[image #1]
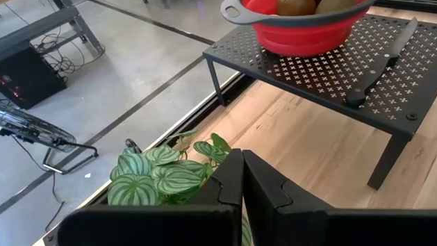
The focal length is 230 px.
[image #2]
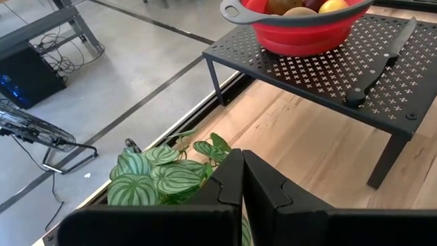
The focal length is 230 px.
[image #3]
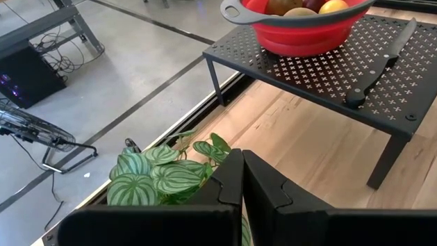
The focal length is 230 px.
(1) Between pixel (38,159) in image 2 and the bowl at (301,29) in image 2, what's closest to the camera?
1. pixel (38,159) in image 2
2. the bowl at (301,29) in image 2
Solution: 2
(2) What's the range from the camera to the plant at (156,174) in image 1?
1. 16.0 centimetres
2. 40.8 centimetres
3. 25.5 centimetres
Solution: 3
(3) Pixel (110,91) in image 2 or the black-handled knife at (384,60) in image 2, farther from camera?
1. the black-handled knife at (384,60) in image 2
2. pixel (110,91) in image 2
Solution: 2
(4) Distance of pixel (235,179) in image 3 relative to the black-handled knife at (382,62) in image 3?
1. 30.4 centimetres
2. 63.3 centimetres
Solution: 1
